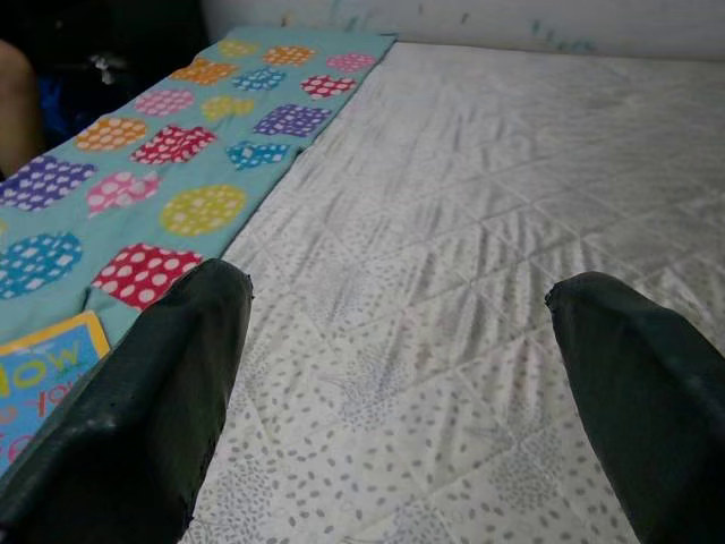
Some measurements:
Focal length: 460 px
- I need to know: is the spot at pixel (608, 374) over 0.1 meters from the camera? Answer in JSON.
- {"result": false}
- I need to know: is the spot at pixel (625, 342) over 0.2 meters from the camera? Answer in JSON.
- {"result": false}
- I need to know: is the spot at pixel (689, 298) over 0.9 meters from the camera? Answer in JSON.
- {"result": false}
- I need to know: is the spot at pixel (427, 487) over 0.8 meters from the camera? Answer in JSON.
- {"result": false}
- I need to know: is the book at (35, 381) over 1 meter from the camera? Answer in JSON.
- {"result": false}
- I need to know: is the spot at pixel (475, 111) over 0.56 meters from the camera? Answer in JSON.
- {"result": true}
